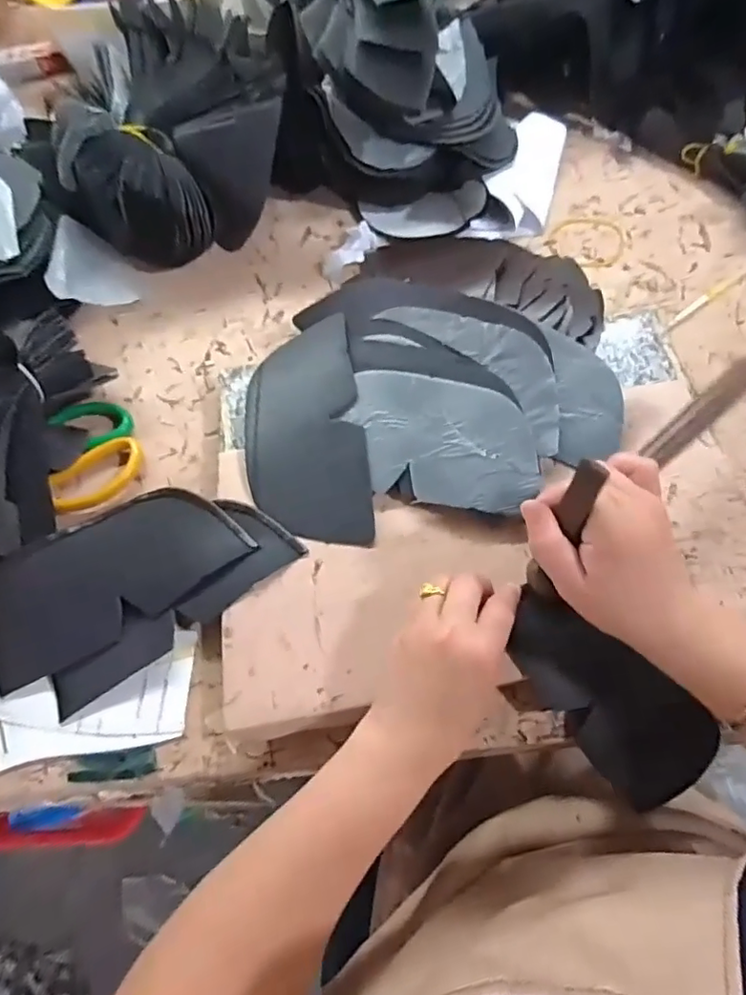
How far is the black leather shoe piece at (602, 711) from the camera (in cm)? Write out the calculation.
Endpoints: (517, 605), (704, 774)
Actual size ≈ 17.6 cm
Size in pixels = √((704 - 517)² + (774 - 605)²) = 252 px
Focal length ≈ 580 px
Depth = focal length · actual size / size in pixels = 580 · 17.6 / 252 = 40.5 cm
